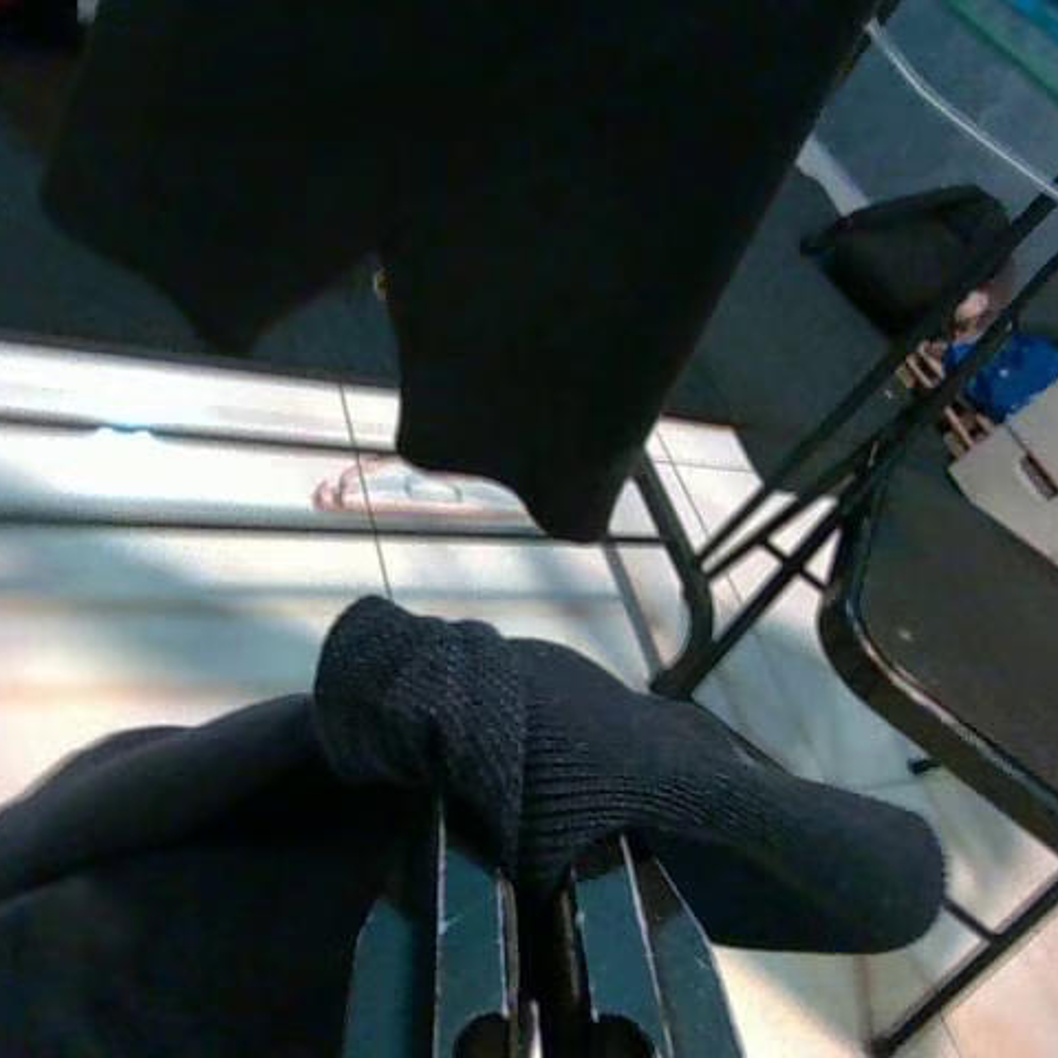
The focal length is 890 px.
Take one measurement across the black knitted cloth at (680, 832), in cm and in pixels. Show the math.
Real size ~ 7.9 cm
Edges: (317, 673), (916, 936)
Size in the image = sqrt((916 - 317)**2 + (936 - 673)**2) = 654 px
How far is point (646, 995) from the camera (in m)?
0.070
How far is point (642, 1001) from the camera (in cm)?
7.0
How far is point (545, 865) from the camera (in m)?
0.079
